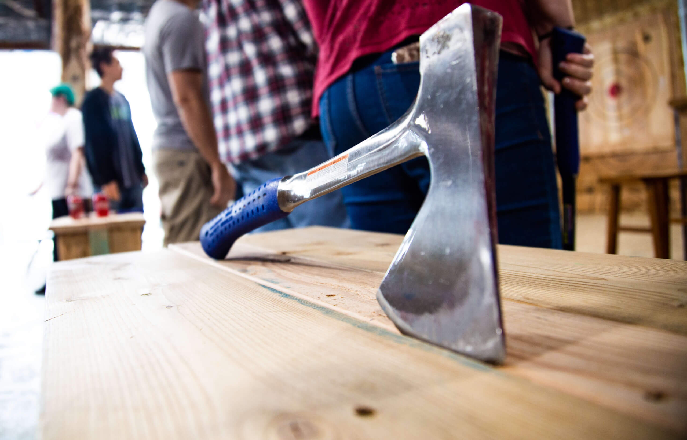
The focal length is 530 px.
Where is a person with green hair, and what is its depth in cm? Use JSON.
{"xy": [63, 151], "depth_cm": 326.8}
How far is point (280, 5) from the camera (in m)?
1.437
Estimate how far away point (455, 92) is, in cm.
46.2
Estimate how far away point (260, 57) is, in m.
1.427
